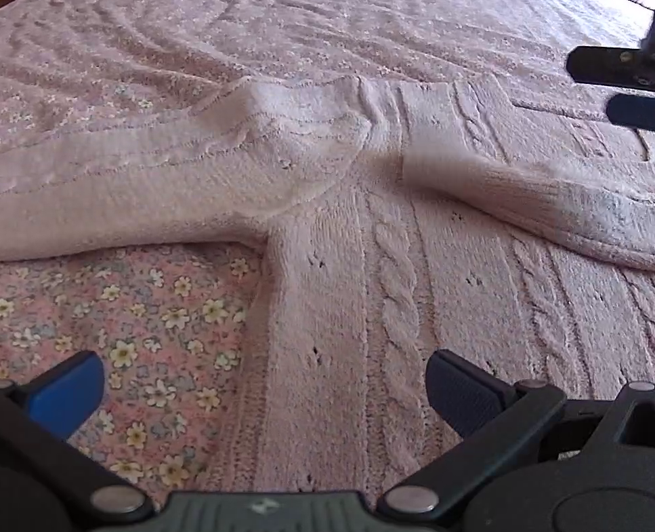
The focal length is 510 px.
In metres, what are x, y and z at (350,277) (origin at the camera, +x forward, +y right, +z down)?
(0.223, 0.010, 0.005)

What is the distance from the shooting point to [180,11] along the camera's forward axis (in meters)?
0.54

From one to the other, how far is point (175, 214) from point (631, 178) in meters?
0.30

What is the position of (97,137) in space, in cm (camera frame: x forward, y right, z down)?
(30.0, -15.0, -8.4)

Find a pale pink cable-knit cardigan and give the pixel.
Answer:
(393, 249)

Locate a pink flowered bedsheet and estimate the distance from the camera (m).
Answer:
(122, 316), 0.200 m

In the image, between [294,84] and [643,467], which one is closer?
[643,467]

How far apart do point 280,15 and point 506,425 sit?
1.843 ft

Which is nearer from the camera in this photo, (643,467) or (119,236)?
(643,467)

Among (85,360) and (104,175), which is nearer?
(85,360)

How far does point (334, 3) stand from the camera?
1.914 ft

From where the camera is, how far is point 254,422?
0.17 meters

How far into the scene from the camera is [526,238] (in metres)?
0.26

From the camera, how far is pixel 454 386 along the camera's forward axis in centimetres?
12.1

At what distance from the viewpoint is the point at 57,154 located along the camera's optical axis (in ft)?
0.93

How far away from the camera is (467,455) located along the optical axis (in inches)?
2.90

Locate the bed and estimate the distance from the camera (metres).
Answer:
(55,38), 0.459 metres

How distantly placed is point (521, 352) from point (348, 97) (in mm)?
225

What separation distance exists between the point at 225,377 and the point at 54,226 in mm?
125

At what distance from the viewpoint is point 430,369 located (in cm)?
13.4
